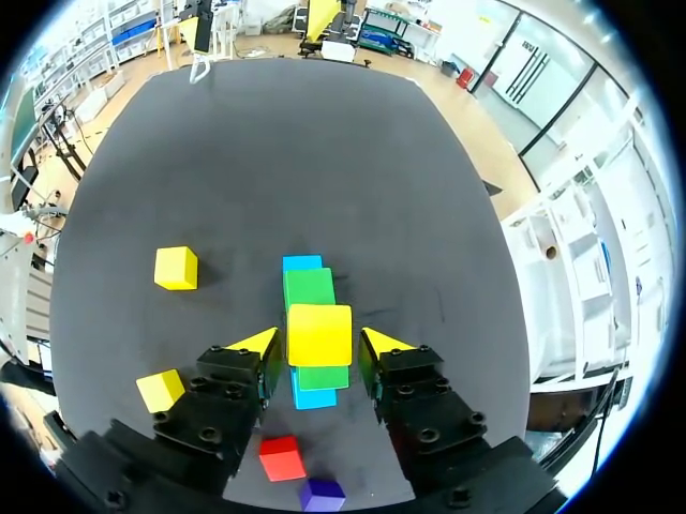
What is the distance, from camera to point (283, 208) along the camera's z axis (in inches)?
8.81

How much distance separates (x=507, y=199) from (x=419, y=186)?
7.036 feet

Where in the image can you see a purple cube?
(321, 495)

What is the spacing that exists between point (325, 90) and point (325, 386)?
1.385 ft

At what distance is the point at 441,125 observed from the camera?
0.370 m

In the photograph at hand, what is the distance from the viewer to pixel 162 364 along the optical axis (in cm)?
14.1

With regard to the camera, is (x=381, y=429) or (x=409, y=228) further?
(x=409, y=228)

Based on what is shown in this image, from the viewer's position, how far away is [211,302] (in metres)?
0.175

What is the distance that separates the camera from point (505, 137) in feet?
7.609

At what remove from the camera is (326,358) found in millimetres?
110

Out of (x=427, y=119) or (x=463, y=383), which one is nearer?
(x=463, y=383)

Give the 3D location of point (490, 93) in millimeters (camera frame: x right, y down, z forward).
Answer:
(2793, -2702, 2432)

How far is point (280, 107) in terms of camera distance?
0.288 meters

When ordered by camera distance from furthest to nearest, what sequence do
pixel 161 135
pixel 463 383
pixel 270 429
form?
pixel 161 135
pixel 463 383
pixel 270 429

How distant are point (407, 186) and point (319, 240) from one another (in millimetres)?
142

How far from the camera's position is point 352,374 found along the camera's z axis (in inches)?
6.90

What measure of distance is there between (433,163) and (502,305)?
234mm

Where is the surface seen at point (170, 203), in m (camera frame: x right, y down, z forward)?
(-0.171, -0.050, 0.199)
